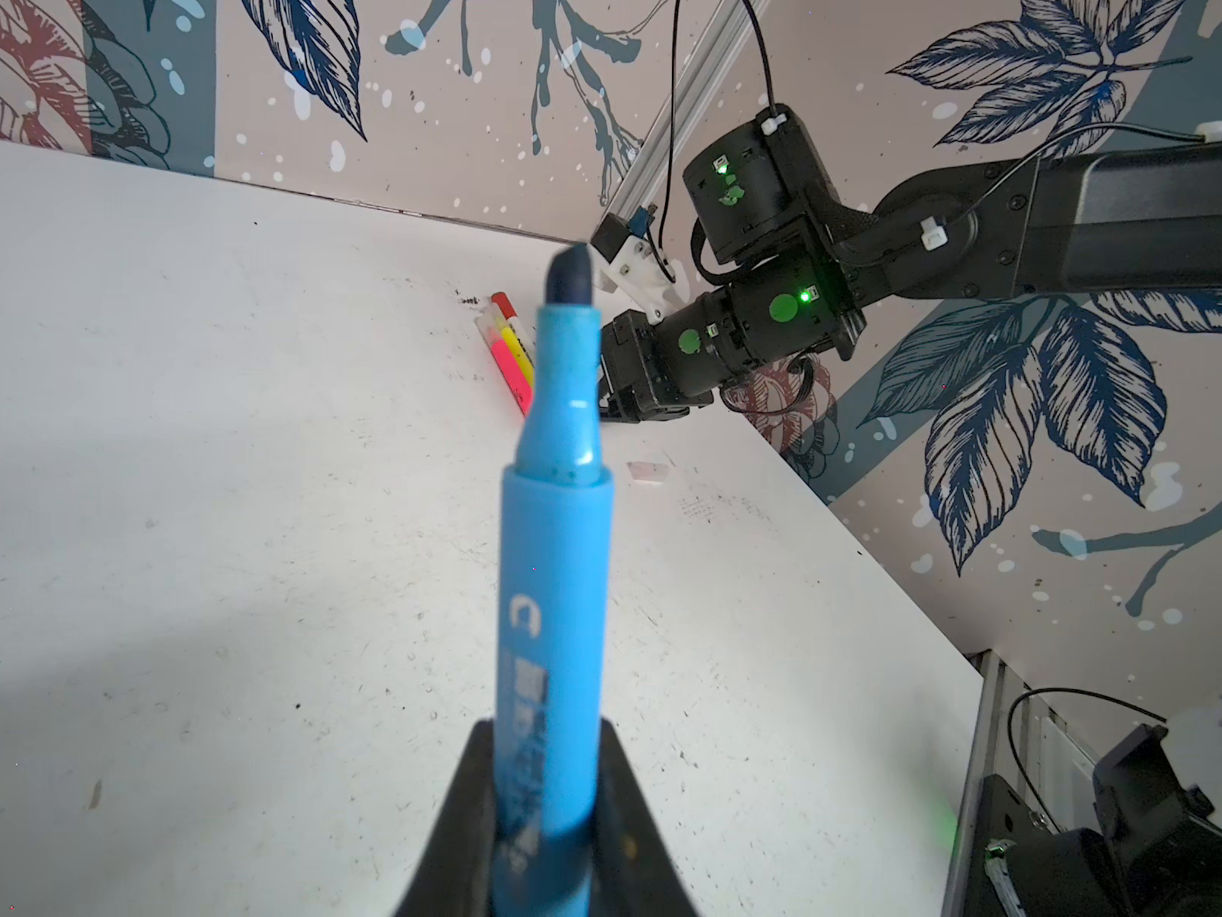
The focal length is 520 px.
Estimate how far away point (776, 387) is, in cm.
71.2
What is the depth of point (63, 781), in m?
0.18
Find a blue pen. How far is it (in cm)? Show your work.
Pixel: (554, 485)
Edge pixels: (499, 579), (605, 583)
Apparent size = √((605 - 499)² + (583 - 579)²) = 106 px
Physical size ≈ 1.3 cm
Depth = focal length · physical size / apparent size = 520 · 1.3 / 106 = 6.4 cm
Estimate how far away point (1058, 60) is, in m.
0.48
